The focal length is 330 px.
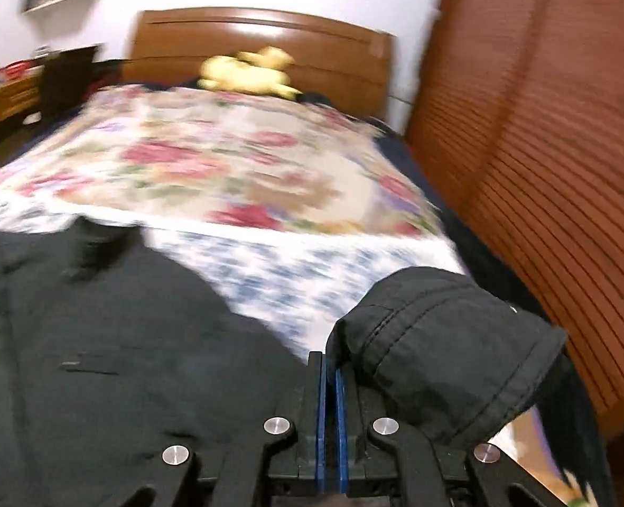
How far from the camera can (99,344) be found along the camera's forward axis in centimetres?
29.6

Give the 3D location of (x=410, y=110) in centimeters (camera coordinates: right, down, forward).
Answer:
(44.4, -66.5, 136.5)

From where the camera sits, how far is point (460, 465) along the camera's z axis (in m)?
0.060

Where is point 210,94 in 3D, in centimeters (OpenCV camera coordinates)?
(-42.9, -67.2, 121.9)

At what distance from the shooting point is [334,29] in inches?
53.17

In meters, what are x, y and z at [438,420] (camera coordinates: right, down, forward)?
(0.038, 0.050, 0.085)

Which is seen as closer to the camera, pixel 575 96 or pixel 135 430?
pixel 135 430

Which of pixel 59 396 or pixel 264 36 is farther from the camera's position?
pixel 264 36

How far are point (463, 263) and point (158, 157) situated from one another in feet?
2.392

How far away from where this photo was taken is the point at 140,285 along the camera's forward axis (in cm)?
37.4

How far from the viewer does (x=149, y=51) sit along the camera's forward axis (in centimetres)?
129.8

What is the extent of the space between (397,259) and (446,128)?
791 mm

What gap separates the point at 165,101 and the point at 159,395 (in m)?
1.234

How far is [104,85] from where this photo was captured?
1.203 metres

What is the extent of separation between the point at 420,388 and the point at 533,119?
78.1 centimetres

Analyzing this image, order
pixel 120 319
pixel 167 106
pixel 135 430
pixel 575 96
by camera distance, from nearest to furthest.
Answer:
pixel 135 430 → pixel 120 319 → pixel 575 96 → pixel 167 106

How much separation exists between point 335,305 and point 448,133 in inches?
35.47

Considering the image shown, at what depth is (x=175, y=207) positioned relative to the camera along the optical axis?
1.839 ft

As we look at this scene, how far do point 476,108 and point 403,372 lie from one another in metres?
1.019

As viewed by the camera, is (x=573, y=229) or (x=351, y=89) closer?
(x=573, y=229)

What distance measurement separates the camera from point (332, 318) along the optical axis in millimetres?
396

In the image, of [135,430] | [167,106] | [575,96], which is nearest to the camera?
[135,430]

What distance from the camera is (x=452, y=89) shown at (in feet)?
3.334
